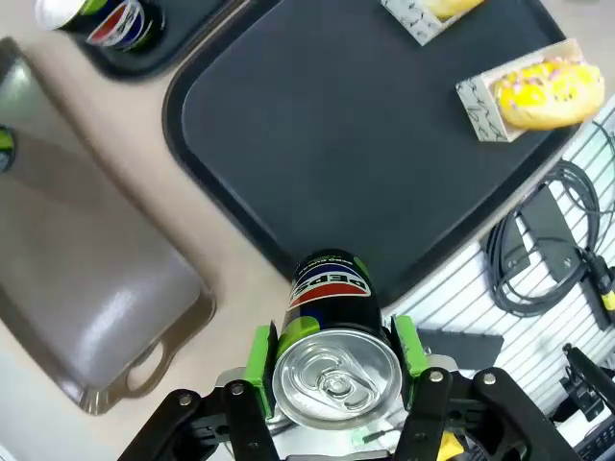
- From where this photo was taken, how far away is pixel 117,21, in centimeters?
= 18.4
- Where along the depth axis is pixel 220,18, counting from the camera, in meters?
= 0.249
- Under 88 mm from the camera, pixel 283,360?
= No
